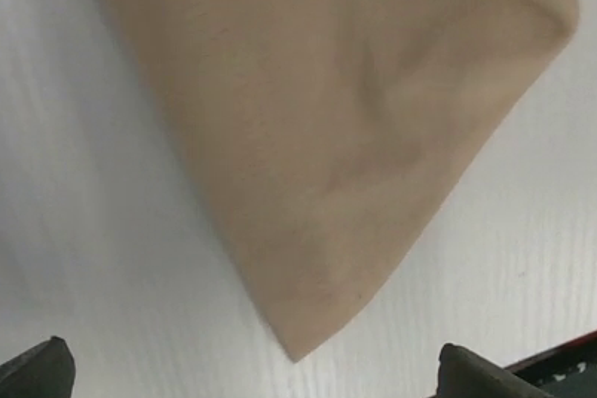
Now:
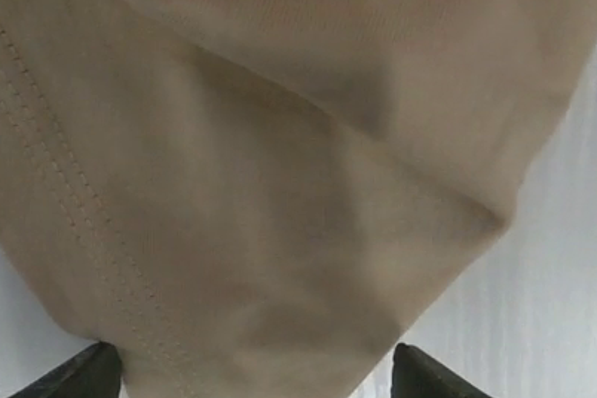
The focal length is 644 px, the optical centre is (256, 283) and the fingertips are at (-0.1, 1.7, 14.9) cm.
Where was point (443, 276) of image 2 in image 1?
[508, 96]
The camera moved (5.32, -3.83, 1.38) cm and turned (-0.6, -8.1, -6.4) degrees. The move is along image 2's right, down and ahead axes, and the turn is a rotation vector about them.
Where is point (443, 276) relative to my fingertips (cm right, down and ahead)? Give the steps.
Same point in image 1: (508, 96)
Lens distortion: small
Corrected for the turn = (508, 96) rotated by (0.6, 8.1, 6.4) degrees = (643, 112)
Parallax in x = 643 - 443 = 200 px
Pixels from centre = 643 - 256 = 387 px
Depth = (focal length * move right - pixels from centre * move ahead) / parallax = (644 * 5.32 - 387 * 1.38) / 200 = (3426.08 - 534.06) / 200 = 2892.02 / 200 = 14.5 cm
Right of the camera = (x - centre x) * depth / focal length = (443 - 256) * 14.5 / 644 = 4.2 cm
Down from the camera = (y - centre y) * depth / focal length = (276 - 283) * 14.5 / 644 = -0.2 cm
From the fingertips = (right, down, depth) - fingertips = (4.2, -0.2, 14.5) - (-0.1, 1.7, 14.9) = (4.3, -1.9, -0.4) cm
Would the fingertips close on that exact spot? maybe
